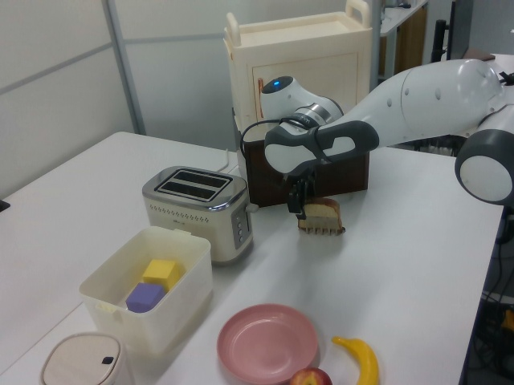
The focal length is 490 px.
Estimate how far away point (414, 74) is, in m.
0.715
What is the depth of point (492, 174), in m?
0.603
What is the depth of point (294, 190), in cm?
110.6
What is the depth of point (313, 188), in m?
1.210
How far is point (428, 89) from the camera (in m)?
0.684
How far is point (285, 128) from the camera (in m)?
0.905
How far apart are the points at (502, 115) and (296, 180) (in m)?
0.519
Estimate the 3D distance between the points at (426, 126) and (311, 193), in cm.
53.8
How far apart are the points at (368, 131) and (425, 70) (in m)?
0.122
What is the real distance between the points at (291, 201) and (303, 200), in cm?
3.4
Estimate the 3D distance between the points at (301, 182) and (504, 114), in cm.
53.5
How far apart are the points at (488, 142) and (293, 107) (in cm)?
43.0
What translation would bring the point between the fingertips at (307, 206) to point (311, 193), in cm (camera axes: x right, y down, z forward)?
1.1, -3.1, 2.4
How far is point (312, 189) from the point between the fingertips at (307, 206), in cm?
4.5
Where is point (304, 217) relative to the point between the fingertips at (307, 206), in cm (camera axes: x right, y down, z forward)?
-1.2, 2.6, -4.0
